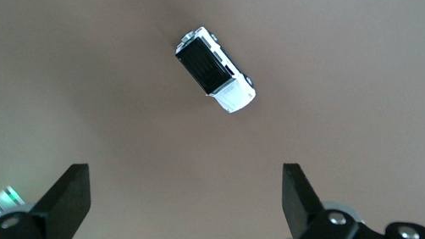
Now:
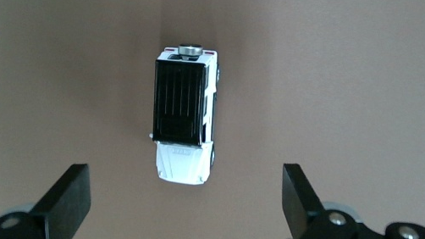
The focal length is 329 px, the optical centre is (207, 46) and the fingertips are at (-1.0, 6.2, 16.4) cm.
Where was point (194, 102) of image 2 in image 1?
[209, 58]
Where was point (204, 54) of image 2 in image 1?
[196, 32]
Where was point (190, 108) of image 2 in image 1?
[210, 63]
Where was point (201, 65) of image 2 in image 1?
[197, 38]
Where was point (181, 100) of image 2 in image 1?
[203, 63]
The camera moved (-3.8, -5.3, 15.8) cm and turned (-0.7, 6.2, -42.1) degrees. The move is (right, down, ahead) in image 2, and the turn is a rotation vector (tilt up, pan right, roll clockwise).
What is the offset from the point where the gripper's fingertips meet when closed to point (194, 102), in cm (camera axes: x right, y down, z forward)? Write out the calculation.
Match in image 1: (209, 58)
Lens distortion: small
Corrected for the turn = (209, 58) rotated by (0.7, -6.2, 42.1) degrees = (169, 40)
Shift in y = 40 - 102 = -62 px
Pixels from centre = 40 - 46 = -6 px
Depth = (focal length · move down - pixels from centre · move ahead) / shift = (329 · (-5.3) - (-6) · 15.8) / (-62) = (-1743.7 - (-94.8)) / (-62) = -1648.9 / (-62) = 26.6 cm
Right of the camera = (x - centre x) · depth / focal length = (194 - 207) · 26.6 / 329 = -1.1 cm
Down from the camera = (y - centre y) · depth / focal length = (102 - 46) · 26.6 / 329 = 4.5 cm
Offset = (right, down, depth) - fingertips = (-1.1, 4.5, 26.6) - (-1.0, 6.2, 16.4) = (-0.1, -1.7, 10.2) cm
Between the fingers? no
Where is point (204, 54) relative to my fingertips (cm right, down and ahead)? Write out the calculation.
Match in image 1: (196, 32)
Lens distortion: small
Corrected for the turn = (196, 32) rotated by (0.7, -6.2, 42.1) degrees = (177, 12)
Shift in y = 12 - 54 = -42 px
Pixels from centre = 12 - 46 = -34 px
Depth = (focal length · move down - pixels from centre · move ahead) / shift = (329 · (-5.3) - (-34) · 15.8) / (-42) = (-1743.7 - (-537.2)) / (-42) = -1206.5 / (-42) = 28.7 cm
Right of the camera = (x - centre x) · depth / focal length = (204 - 207) · 28.7 / 329 = -0.3 cm
Down from the camera = (y - centre y) · depth / focal length = (54 - 46) · 28.7 / 329 = 0.7 cm
Offset = (right, down, depth) - fingertips = (-0.3, 0.7, 28.7) - (-1.0, 6.2, 16.4) = (0.7, -5.5, 12.3) cm
Between the fingers? no
